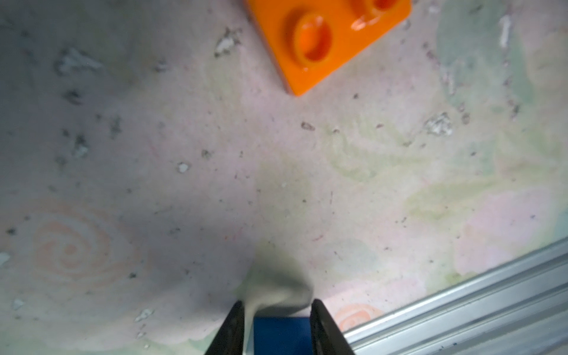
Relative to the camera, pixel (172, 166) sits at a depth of 6 centimeters.
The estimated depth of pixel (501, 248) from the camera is 10 centimeters.
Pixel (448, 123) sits 7 centimeters from the camera.
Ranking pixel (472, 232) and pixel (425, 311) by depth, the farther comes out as pixel (425, 311).
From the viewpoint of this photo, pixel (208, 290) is 9 centimeters away.
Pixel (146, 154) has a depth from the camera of 6 centimeters.
